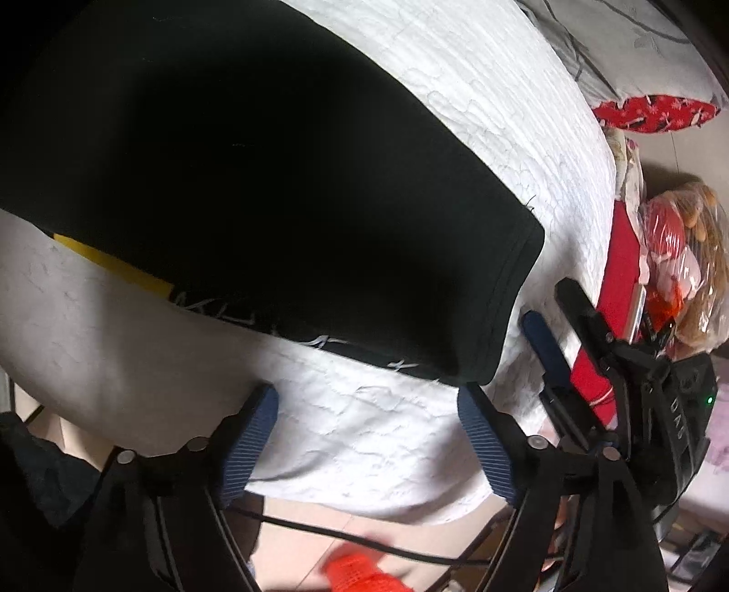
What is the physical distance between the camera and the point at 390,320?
11.5 cm

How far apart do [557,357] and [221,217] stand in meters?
0.191

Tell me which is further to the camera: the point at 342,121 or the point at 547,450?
the point at 342,121

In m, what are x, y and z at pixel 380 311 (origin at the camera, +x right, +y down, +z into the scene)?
(0.006, 0.001, 0.113)

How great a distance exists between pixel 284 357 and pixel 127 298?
2.54 inches

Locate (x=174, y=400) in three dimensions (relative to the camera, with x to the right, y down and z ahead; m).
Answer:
(-0.074, 0.036, 0.088)

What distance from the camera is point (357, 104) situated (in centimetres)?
9.1

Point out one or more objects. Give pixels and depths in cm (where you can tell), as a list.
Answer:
- white quilted bed cover (364,437): 12.8 cm
- floor (296,537)
- black pants (273,181): 8.5 cm

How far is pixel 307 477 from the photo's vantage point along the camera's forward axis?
0.386 ft

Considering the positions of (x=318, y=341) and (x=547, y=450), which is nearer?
(x=547, y=450)

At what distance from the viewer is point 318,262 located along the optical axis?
3.85 inches

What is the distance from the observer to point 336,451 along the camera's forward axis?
0.123 m

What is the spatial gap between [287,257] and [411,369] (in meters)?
0.075

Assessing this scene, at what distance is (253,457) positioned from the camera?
0.083 metres

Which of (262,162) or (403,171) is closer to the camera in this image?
(262,162)

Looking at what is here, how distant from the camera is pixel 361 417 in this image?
12.6 centimetres

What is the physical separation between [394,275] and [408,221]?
2.3 cm

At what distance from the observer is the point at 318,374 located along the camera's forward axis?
112mm
